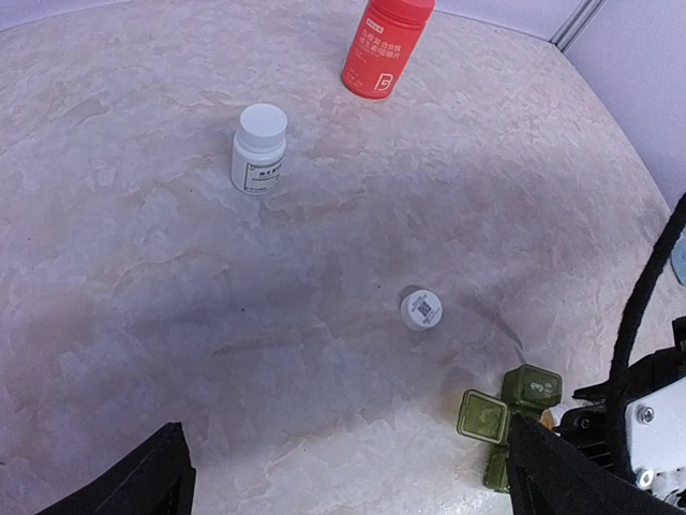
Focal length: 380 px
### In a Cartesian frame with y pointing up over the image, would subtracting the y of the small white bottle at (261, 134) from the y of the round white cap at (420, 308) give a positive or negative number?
negative

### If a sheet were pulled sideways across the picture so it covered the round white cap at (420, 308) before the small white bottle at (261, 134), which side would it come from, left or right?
right

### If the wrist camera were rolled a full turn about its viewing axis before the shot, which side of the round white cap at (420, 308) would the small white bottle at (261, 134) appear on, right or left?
left

